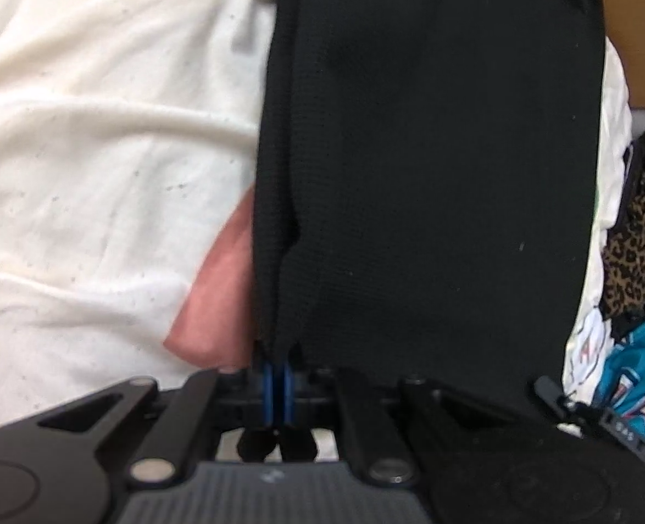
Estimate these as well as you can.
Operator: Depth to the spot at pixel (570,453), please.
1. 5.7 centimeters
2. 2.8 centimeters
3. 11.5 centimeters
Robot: 1
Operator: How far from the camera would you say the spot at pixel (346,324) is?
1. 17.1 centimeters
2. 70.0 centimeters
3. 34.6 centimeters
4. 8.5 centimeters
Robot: 1
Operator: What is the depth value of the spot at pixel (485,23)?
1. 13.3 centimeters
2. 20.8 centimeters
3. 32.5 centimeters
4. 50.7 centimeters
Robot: 2
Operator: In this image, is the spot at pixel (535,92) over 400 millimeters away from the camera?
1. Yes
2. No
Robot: 2
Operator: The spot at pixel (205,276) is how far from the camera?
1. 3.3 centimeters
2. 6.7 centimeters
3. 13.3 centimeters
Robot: 3
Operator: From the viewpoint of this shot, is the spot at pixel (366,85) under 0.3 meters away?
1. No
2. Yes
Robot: 2
